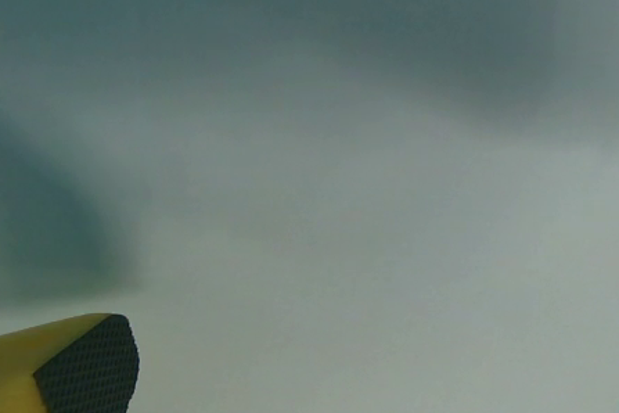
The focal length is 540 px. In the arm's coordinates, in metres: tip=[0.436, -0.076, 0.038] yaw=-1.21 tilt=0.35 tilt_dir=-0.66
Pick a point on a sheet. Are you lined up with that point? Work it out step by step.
Sheet: at (357, 160)
Going straight down, the gripper lands at: (356, 270)
Error right in the picture ≈ 0.001 m
Error up in the picture ≈ 0.025 m
Picture right, in the arm's axes = (cos(yaw), sin(yaw)) = (cos(-1.21), sin(-1.21)) = (0.353, -0.936)
Picture up, in the arm's axes = (-sin(yaw), cos(yaw)) = (0.936, 0.353)
Move = error right × picture right + error up × picture up = 0.001 × (0.353, -0.936) + 0.025 × (0.936, 0.353) = (0.024, 0.008) m
Target = tip + move = (0.436, -0.076) + (0.024, 0.008) = (0.460, -0.068) m
Distance to move = √(0.024² + 0.008²) = 0.025 m
Lined up (within 0.02 m)? 0.025 ≥ 0.02, so no
